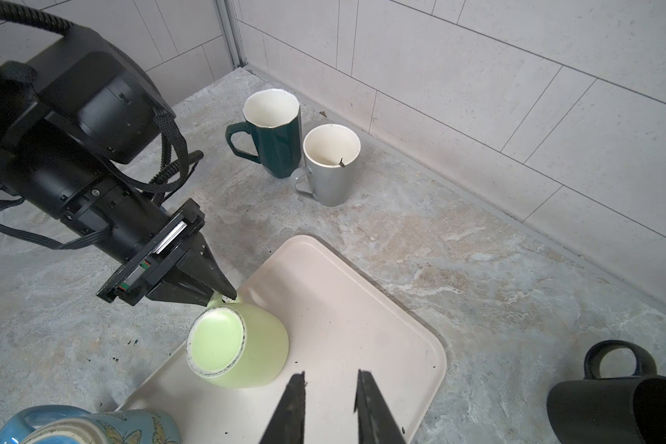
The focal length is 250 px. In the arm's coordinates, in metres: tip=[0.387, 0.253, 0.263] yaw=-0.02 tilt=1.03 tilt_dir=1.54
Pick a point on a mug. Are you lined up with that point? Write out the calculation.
Mug: at (236, 343)
Spot straight below the gripper: (324, 406)
Gap right in the picture ≈ -0.080 m
Gap up in the picture ≈ 0.044 m
Picture right, in the arm's axes = (cos(yaw), sin(yaw)) = (cos(-0.02), sin(-0.02)) = (1.000, -0.020)
Picture up, in the arm's axes = (-sin(yaw), cos(yaw)) = (0.020, 1.000)
Move = gap right · picture right + gap up · picture up = -0.080 · (1.000, -0.020) + 0.044 · (0.020, 1.000) = (-0.079, 0.046) m
Goal = tip + move = (0.387, 0.253) + (-0.079, 0.046) = (0.308, 0.299) m
Length of the move = √((-0.079)² + 0.046²) = 0.091 m
Lined up (within 0.02 m)? 0.091 ≥ 0.02, so no
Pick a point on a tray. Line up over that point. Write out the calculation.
Tray: at (354, 312)
Spot straight below the gripper: (324, 406)
Gap right in the picture ≈ 0.040 m
Gap up in the picture ≈ 0.104 m
Picture right, in the arm's axes = (cos(yaw), sin(yaw)) = (cos(-0.02), sin(-0.02)) = (1.000, -0.020)
Picture up, in the arm's axes = (-sin(yaw), cos(yaw)) = (0.020, 1.000)
Move = gap right · picture right + gap up · picture up = 0.040 · (1.000, -0.020) + 0.104 · (0.020, 1.000) = (0.042, 0.103) m
Goal = tip + move = (0.387, 0.253) + (0.042, 0.103) = (0.429, 0.356) m
Length of the move = √(0.042² + 0.103²) = 0.111 m
Lined up already (within 0.02 m)? 0.111 ≥ 0.02, so no
